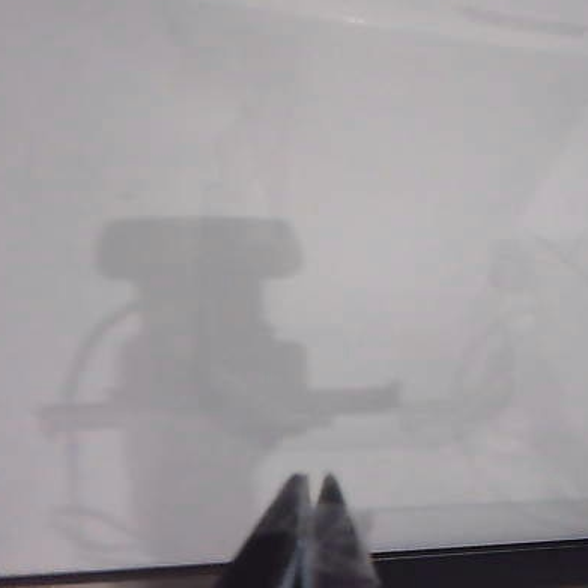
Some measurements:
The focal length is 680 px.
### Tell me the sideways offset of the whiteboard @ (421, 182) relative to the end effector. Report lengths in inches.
right: 0.9 inches

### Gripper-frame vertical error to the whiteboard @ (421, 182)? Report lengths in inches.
down: 0.8 inches

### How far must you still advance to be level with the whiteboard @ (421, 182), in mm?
around 149 millimetres

